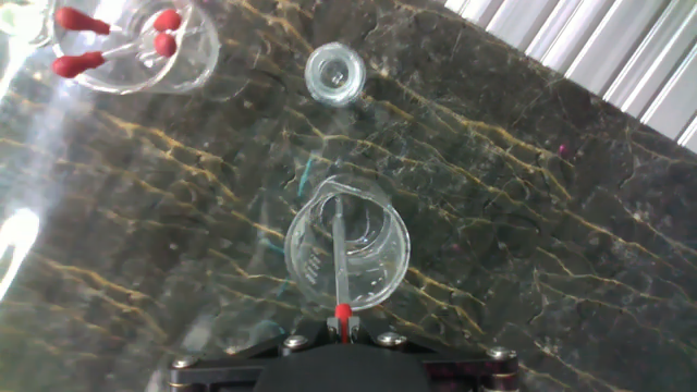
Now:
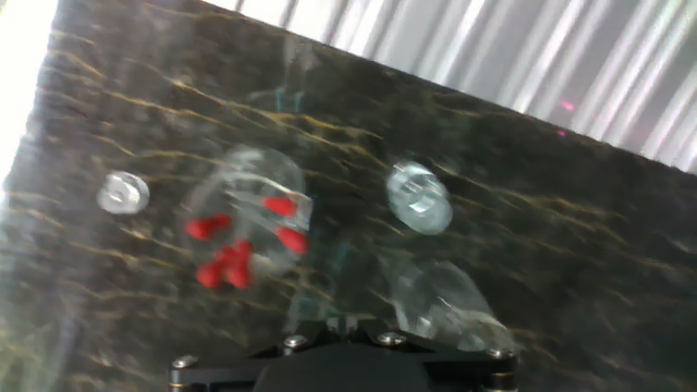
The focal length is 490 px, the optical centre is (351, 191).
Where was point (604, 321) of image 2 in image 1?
[537, 290]
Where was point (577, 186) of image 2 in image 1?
[520, 116]
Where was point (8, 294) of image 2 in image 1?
out of view
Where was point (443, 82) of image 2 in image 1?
out of view
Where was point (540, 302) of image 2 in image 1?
[466, 250]
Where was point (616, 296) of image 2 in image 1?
[553, 260]
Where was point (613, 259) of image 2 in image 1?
[553, 213]
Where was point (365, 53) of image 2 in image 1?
out of view
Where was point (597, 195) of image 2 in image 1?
[541, 131]
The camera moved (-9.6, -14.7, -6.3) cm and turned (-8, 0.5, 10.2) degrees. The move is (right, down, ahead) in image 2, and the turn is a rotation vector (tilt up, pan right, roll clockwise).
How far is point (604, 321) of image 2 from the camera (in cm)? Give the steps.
Same point in image 1: (537, 290)
Lens distortion: small
With the camera's turn undone = (537, 290) rotated by (8, -0.5, -10.2) degrees = (538, 187)
Disparity in y = 187 − 321 = -134 px
Pixels from centre = 187 − 191 = -4 px
Depth = (focal length × move down − pixels from centre × move ahead) / disparity = (490 × (-14.7) − (-4) × (-6.3)) / (-134) = (-7203 − 25.2) / (-134) = -7228.2 / (-134) = 53.9 cm
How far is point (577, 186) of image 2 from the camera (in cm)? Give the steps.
Same point in image 1: (520, 116)
Lens distortion: small
With the camera's turn undone = (520, 116) rotated by (8, -0.5, -10.2) degrees = (499, 15)
Disparity in y = 15 − 186 = -171 px
Pixels from centre = 15 − 191 = -176 px
Depth = (focal length × move down − pixels from centre × move ahead) / disparity = (490 × (-14.7) − (-176) × (-6.3)) / (-171) = (-7203 − 1108.8) / (-171) = -8311.8 / (-171) = 48.6 cm
